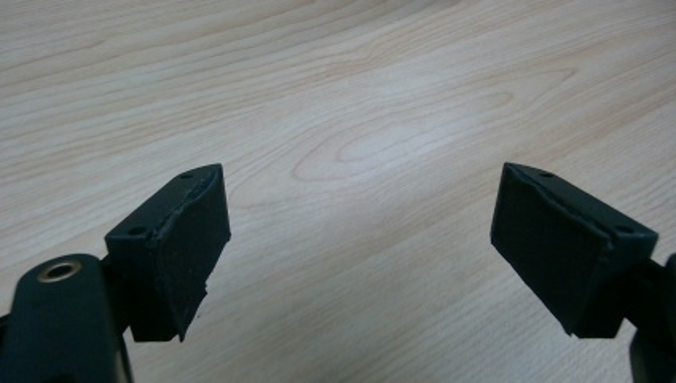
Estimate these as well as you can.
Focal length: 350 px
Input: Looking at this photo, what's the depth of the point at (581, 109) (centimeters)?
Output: The camera is 18.4 centimeters from the point at (581, 109).
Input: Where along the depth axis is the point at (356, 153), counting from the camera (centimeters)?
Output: Looks like 15.9 centimeters.
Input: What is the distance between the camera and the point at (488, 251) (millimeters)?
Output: Somewhere near 137 millimeters.
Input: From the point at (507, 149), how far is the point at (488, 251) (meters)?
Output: About 0.057 meters, straight-line.
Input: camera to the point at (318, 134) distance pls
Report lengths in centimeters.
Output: Around 16.4 centimeters.
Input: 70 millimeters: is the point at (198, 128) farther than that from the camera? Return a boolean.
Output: true
